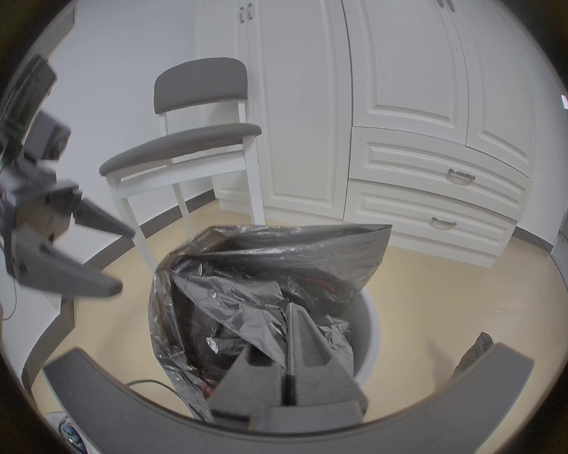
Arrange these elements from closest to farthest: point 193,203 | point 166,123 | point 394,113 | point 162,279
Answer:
point 162,279 < point 394,113 < point 166,123 < point 193,203

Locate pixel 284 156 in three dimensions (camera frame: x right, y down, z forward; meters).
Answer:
(0.000, -0.296, 0.609)

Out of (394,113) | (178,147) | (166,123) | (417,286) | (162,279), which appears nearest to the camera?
(162,279)

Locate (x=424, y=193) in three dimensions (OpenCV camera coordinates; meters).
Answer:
(0.487, -0.117, 0.409)

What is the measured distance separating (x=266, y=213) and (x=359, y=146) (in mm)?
549

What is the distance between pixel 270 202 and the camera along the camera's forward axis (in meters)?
0.76

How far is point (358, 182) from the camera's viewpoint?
20.41 inches

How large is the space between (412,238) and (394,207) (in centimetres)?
16.2

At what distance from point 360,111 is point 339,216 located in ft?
1.32

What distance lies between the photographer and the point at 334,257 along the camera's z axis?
11.7 cm

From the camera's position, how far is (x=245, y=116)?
0.58 metres

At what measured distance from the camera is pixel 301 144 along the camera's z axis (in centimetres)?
54.8

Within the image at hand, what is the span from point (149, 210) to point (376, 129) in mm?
1201

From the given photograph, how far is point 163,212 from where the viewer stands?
83.6 cm

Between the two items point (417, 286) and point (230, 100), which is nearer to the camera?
point (417, 286)

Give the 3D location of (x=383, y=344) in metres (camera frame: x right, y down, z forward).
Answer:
(0.243, 0.288, 0.278)

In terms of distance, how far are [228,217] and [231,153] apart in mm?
645

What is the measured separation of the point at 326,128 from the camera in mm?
475

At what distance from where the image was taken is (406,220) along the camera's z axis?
0.49m

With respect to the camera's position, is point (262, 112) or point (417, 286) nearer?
point (417, 286)

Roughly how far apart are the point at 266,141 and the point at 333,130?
29.0 cm

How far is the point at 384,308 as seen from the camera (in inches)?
14.19

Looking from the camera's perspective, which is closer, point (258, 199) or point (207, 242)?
point (207, 242)
